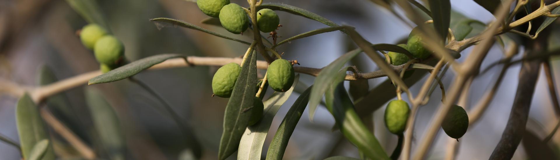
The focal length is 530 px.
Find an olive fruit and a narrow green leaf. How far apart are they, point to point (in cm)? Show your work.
Olive fruit: pixel (225, 79), depth ≈ 24.7 cm
Narrow green leaf: pixel (190, 26), depth ≈ 26.4 cm
Difference in the image plane ≈ 3.3 cm
Depth difference = 26.4 - 24.7 = 1.7 cm
Total distance = sqrt(difference in the image plane^2 + depth difference^2) = sqrt(3.3^2 + 1.7^2) = 3.7 cm
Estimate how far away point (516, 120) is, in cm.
31.0
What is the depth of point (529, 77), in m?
0.348
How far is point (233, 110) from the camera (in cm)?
23.3
